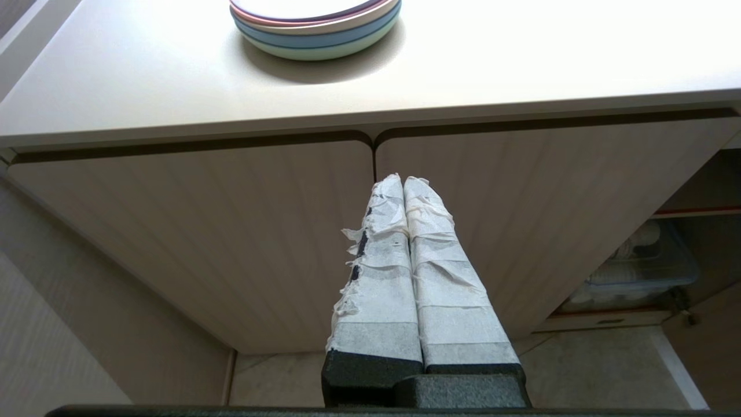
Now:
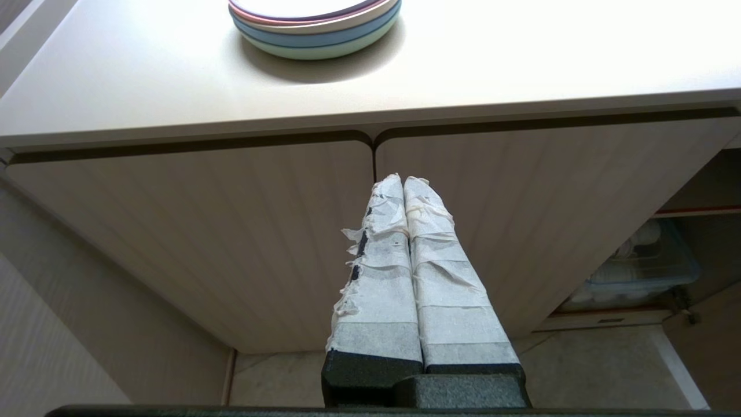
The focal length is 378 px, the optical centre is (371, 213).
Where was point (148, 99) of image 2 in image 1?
[149, 100]
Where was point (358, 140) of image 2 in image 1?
[358, 140]
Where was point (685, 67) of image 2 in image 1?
[683, 68]
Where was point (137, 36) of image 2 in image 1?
[138, 37]
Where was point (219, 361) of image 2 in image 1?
[219, 362]
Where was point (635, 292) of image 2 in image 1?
[634, 293]
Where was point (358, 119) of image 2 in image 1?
[358, 119]
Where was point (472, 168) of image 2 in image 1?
[472, 168]
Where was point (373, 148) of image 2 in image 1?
[373, 148]
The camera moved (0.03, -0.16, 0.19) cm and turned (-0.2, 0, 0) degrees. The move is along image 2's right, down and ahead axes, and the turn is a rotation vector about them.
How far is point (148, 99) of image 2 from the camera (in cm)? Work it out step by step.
Match in image 1: (149, 100)
Lens distortion: small
Without the rotation = (149, 100) rotated by (0.2, 0, 0) degrees = (149, 99)
Parallax in x = 149 − 148 = 1 px, too small to triangulate
Depth ≈ 40.2 cm
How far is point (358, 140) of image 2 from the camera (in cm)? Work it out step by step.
Match in image 1: (358, 140)
Lens distortion: small
Without the rotation = (358, 140) rotated by (0.2, 0, 0) degrees = (358, 139)
Parallax in y = 139 − 140 = -1 px, too small to triangulate
Depth ≈ 40.3 cm
